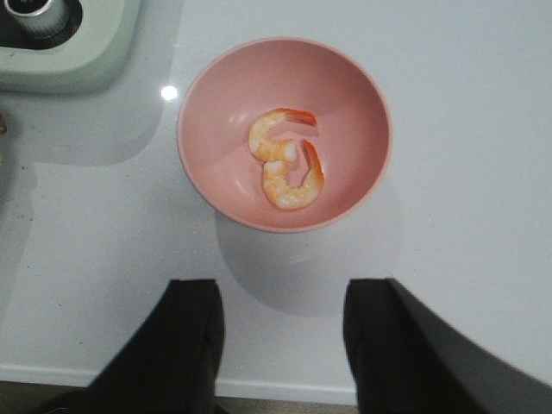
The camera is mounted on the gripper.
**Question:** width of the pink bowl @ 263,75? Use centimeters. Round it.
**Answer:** Something like 13 centimeters.

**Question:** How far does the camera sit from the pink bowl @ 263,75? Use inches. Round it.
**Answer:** I'd say 12 inches.

